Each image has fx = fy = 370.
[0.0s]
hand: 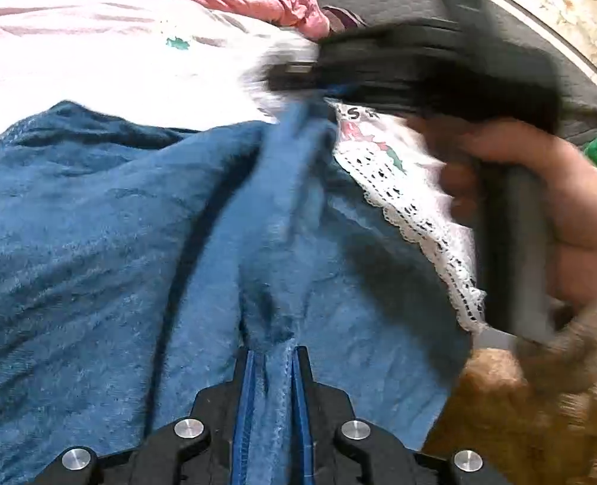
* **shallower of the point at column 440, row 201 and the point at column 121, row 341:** point at column 121, row 341
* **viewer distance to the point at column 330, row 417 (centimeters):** 8
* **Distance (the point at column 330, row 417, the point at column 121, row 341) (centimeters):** 6
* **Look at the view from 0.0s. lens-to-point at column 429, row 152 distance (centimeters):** 17
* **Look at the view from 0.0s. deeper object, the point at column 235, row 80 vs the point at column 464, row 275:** point at column 235, row 80
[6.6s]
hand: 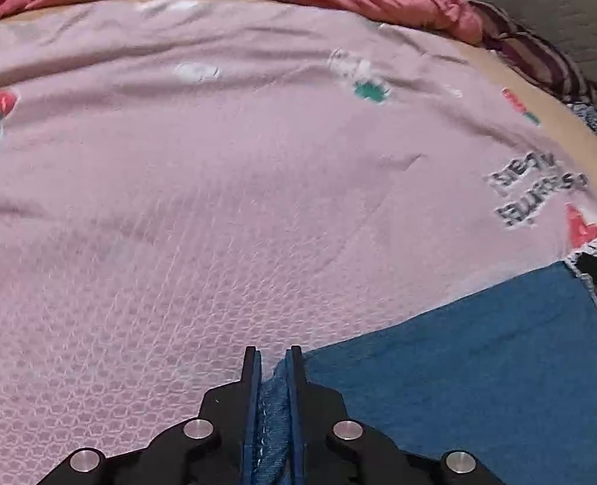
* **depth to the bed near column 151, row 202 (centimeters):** 15
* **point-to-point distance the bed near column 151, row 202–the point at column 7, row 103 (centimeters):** 15
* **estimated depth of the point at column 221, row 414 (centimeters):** 8
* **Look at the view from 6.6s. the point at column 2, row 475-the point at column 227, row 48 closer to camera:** point at column 2, row 475
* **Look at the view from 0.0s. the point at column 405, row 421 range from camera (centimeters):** 16
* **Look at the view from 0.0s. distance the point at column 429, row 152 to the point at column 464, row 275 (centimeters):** 14
